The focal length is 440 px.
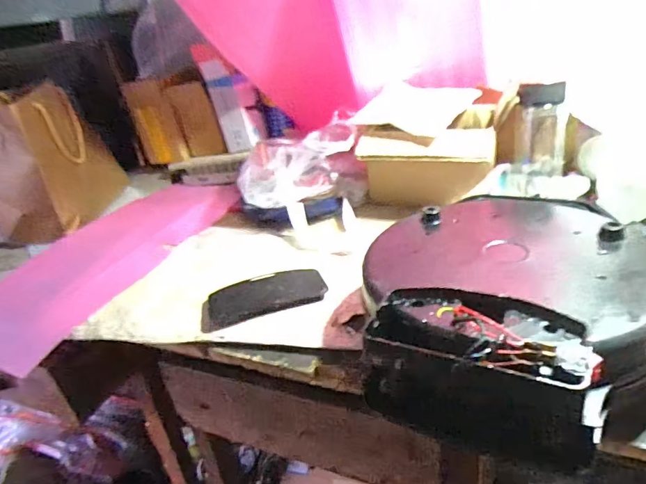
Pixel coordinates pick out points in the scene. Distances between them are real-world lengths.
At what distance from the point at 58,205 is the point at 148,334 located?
48.0 cm

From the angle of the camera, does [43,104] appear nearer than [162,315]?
No

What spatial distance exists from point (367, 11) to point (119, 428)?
119.1 centimetres

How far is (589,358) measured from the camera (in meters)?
0.309

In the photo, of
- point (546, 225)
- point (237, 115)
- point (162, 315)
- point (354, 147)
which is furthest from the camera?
point (237, 115)

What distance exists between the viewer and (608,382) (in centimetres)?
34.0

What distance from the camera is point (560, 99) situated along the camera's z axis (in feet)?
2.063

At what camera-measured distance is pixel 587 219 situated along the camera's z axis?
509 millimetres

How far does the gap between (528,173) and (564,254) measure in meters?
0.303

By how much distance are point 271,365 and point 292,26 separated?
617mm

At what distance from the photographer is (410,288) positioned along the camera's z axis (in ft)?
1.385

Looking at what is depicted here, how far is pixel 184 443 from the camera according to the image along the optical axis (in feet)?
2.981

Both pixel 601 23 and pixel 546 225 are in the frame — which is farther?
pixel 601 23

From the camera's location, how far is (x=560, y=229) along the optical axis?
19.48 inches

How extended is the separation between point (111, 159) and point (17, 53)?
380mm

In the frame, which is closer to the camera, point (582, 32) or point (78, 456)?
point (582, 32)

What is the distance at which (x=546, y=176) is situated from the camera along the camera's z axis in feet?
2.346

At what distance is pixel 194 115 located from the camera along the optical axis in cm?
109.0

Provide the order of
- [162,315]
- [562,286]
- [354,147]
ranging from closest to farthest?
[562,286] → [162,315] → [354,147]

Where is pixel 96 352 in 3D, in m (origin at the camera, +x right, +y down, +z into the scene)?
(-0.339, 0.165, 0.659)

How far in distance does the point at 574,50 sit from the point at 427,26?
0.267 m

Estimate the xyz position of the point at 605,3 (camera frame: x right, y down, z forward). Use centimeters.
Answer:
(48.3, -40.8, 75.2)

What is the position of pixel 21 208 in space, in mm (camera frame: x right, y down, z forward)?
(-656, -72, 960)
